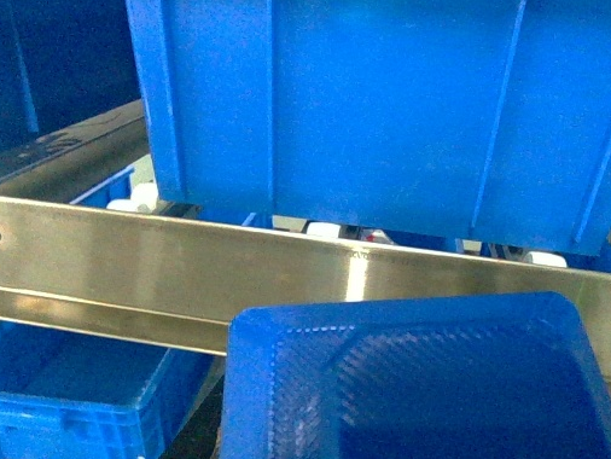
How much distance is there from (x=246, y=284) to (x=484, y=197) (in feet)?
0.512

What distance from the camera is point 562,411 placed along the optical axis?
60mm

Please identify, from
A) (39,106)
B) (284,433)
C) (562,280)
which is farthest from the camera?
(39,106)

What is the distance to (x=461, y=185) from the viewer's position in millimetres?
300

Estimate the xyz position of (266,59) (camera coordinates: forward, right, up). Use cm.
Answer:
(29.1, -2.2, 9.9)

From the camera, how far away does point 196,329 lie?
323 millimetres

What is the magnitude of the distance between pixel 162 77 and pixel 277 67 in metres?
0.072

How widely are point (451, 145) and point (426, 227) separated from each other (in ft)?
0.188

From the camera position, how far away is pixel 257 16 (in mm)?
280

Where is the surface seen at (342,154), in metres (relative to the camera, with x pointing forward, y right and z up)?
(0.306, 0.023, 0.047)

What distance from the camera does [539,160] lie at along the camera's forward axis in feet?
0.932

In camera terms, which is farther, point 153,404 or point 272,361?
point 153,404

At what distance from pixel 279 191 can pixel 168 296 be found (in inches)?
3.83

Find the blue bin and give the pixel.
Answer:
(53, 405)

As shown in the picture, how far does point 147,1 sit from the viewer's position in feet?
0.943

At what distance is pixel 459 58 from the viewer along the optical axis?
0.871ft

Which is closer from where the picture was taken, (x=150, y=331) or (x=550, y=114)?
(x=550, y=114)

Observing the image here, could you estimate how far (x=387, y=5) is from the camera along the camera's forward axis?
0.854ft
